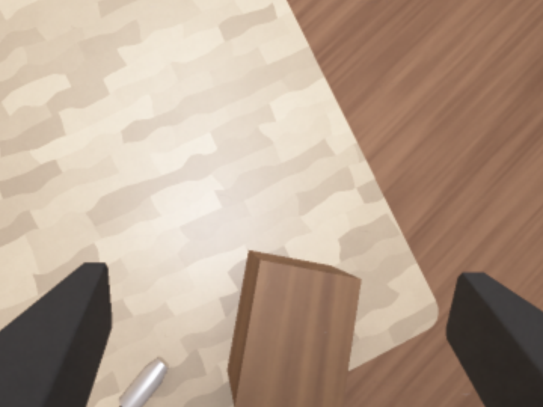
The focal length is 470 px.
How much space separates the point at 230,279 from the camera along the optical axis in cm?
23.3

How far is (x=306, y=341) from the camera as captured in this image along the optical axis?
196mm

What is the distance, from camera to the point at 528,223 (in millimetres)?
260

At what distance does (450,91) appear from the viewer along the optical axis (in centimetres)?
25.4

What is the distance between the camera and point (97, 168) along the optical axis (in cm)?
22.2

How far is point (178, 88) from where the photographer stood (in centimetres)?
22.9

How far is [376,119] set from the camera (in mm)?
247

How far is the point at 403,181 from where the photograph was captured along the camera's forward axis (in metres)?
0.249
